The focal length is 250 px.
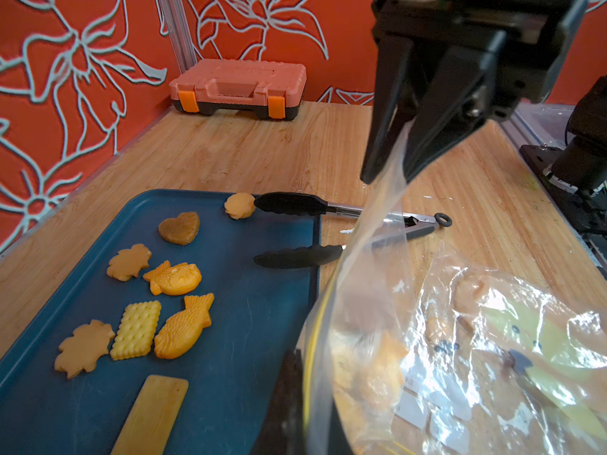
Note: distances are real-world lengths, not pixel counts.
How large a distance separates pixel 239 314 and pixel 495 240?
12.89 inches

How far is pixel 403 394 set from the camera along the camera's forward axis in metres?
0.217

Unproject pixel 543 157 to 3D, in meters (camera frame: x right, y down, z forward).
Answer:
(0.419, -0.114, 0.435)

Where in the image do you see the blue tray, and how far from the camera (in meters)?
[253,354], 0.235 meters

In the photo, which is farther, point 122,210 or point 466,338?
point 122,210

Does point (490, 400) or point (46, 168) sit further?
point (46, 168)

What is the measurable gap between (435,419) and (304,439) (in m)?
0.199

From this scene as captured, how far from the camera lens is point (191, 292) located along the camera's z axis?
10.88 inches

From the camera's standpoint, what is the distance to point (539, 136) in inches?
19.62

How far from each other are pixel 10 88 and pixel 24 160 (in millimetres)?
86

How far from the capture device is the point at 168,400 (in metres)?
0.211

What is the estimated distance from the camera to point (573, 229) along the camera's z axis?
1.115 feet

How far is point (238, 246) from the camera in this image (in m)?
0.317

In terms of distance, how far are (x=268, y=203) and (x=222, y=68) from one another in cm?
43.6

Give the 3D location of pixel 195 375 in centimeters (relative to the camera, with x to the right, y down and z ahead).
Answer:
(-9.3, 11.9, 22.4)

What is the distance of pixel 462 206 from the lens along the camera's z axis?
14.56 inches

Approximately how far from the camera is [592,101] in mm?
332

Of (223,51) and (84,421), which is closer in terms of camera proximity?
(84,421)
